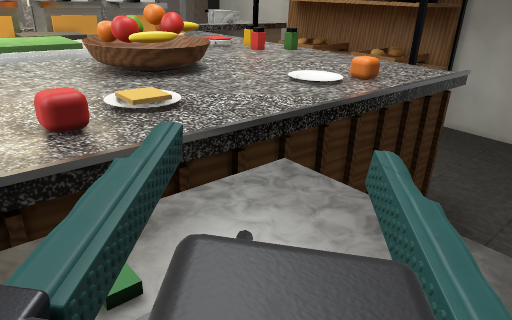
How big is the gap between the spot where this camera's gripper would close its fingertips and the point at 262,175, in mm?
819

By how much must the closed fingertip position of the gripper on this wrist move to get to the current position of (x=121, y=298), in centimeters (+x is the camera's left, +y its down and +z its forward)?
(20.3, 20.3, 39.5)

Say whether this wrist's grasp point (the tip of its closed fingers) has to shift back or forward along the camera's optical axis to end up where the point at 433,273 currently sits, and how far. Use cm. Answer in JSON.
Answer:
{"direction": "back", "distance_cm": 7.0}

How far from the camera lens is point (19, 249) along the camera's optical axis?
0.676 metres

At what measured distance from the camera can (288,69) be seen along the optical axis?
81.29 inches

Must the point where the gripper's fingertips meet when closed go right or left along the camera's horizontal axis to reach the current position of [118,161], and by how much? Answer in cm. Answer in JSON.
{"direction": "left", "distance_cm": 5.4}

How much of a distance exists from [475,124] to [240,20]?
10.879ft

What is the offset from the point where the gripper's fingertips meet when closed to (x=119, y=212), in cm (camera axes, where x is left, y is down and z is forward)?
(4.5, 1.7, -6.3)

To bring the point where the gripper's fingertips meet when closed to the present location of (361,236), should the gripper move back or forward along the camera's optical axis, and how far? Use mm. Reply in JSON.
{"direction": "forward", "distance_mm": 581}

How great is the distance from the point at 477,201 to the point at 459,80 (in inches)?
41.29

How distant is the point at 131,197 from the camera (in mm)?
112

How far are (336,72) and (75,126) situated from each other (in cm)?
138.9

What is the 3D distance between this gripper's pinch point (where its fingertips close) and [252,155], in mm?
1128

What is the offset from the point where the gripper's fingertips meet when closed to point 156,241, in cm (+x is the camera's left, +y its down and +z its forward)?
(19.1, 15.2, 54.3)

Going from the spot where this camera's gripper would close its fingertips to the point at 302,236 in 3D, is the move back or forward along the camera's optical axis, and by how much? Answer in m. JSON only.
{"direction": "forward", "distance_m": 0.574}

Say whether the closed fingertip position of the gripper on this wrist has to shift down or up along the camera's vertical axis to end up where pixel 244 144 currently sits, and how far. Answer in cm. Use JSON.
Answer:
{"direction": "up", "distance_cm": 4.4}

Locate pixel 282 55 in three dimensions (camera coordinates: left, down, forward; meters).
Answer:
(-0.173, -0.681, 2.535)

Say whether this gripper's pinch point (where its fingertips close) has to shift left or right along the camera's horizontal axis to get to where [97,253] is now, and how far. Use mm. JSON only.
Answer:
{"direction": "left", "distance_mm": 45}

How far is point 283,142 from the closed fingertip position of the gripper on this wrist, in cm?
118.5

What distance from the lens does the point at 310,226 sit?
2.544 feet
